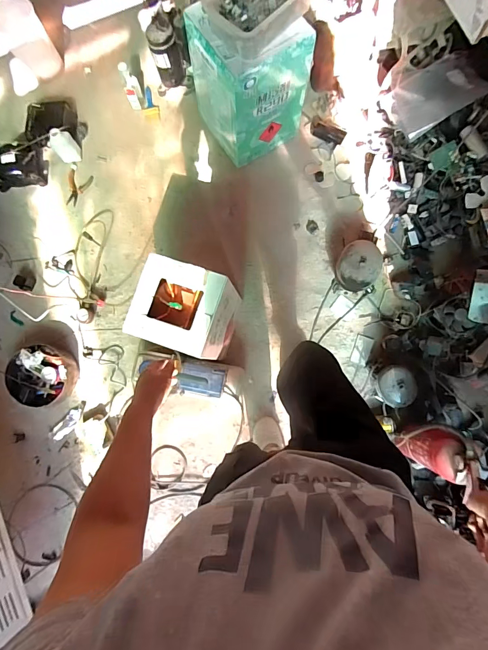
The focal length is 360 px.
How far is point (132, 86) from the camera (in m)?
1.508
